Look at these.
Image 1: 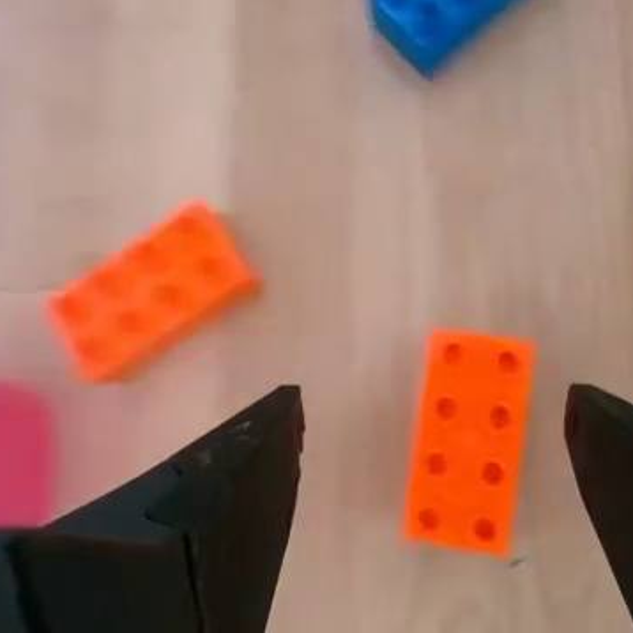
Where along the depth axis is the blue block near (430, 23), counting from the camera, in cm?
The blue block near (430, 23) sits about 19 centimeters away.
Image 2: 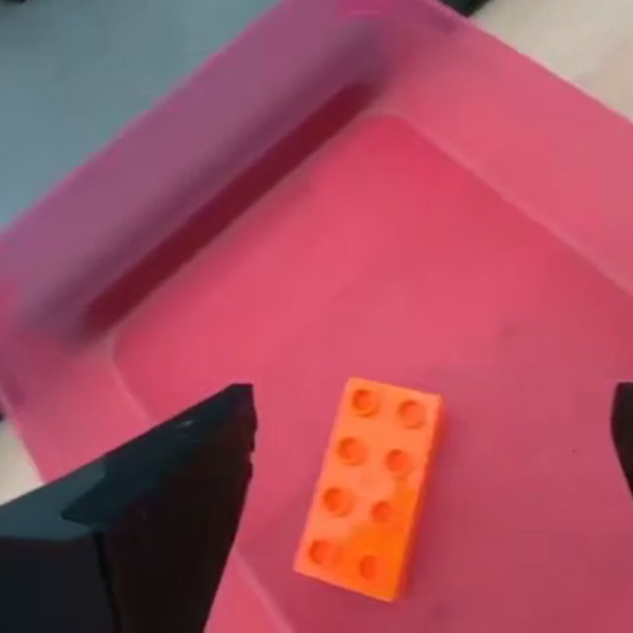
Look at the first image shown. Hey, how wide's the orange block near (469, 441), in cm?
It's about 3 centimeters across.
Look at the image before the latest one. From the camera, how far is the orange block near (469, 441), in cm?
The orange block near (469, 441) sits about 17 centimeters away.
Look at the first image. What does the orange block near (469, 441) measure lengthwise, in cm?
Approximately 6 centimeters.
